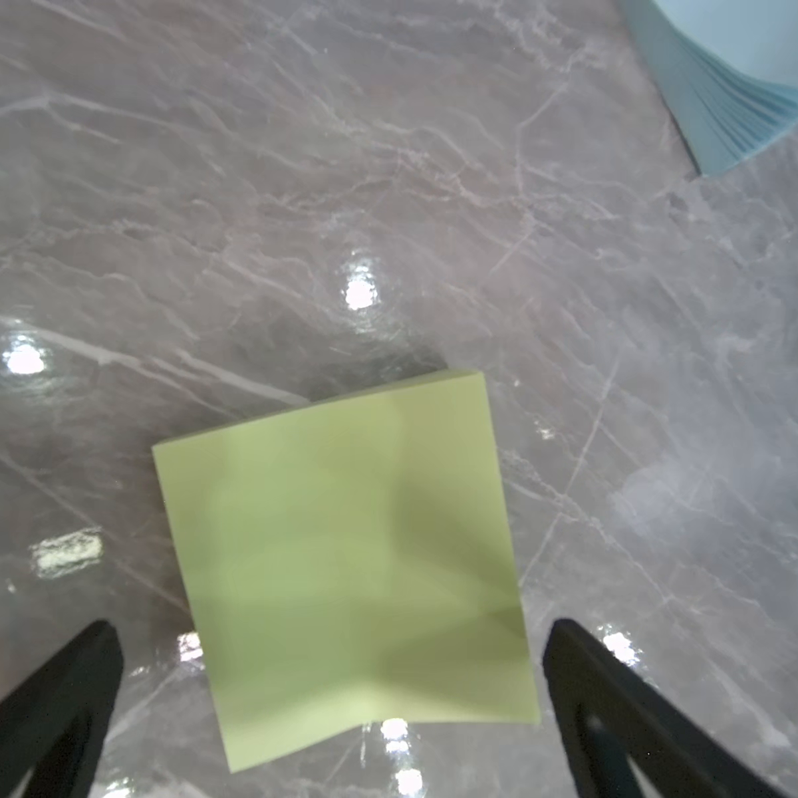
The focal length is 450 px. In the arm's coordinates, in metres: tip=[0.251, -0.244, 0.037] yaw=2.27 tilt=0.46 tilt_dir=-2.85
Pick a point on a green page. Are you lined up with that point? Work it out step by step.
Green page: at (334, 505)
Spot straight below the gripper: (330, 625)
Offset right in the image: about 0.001 m
Offset up in the image: about 0.026 m
Image right, in the arm's axes = (cos(yaw), sin(yaw)) = (cos(2.27), sin(2.27)) = (-0.644, 0.765)
Image up, in the arm's axes = (-sin(yaw), cos(yaw)) = (-0.765, -0.644)
Move = offset right * image right + offset up * image up = 0.001 * (-0.644, 0.765) + 0.026 * (-0.765, -0.644) = (-0.021, -0.016) m
New position = tip + move = (0.251, -0.244) + (-0.021, -0.016) = (0.230, -0.260) m
Length of the move = sqrt((-0.021)^2 + (-0.016)^2) = 0.026 m
Lined up (within 0.02 m)? 0.026 >= 0.02, so no
